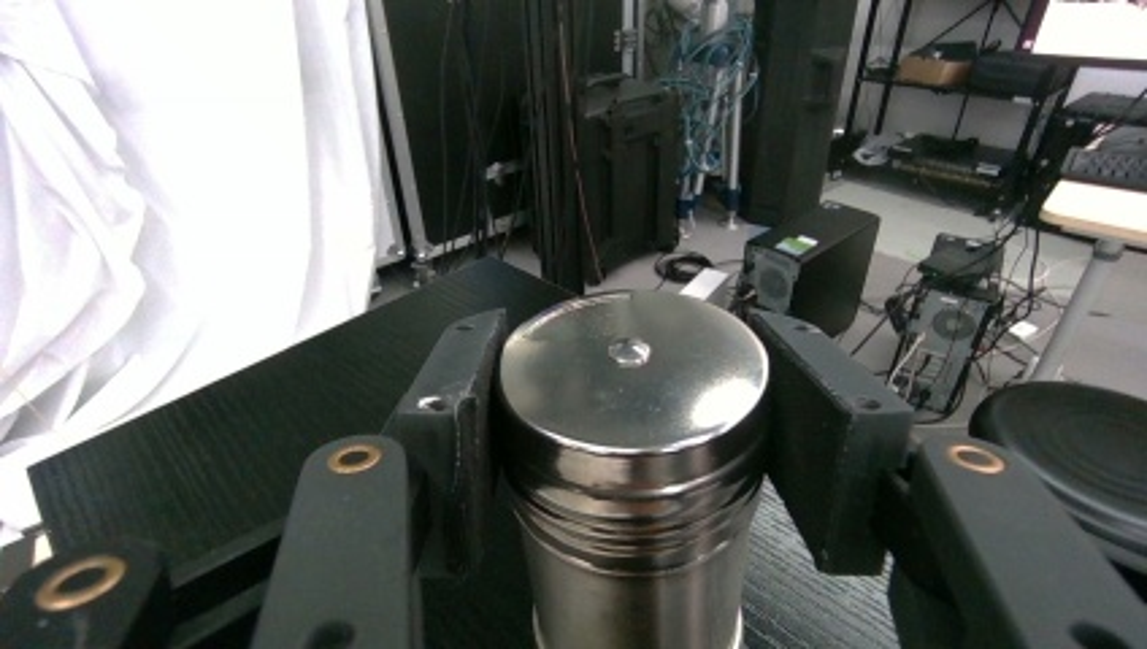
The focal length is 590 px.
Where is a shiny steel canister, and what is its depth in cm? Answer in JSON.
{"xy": [634, 369], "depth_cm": 7.8}
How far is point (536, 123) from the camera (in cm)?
123.2
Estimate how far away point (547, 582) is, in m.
0.083
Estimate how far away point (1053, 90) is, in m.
2.115
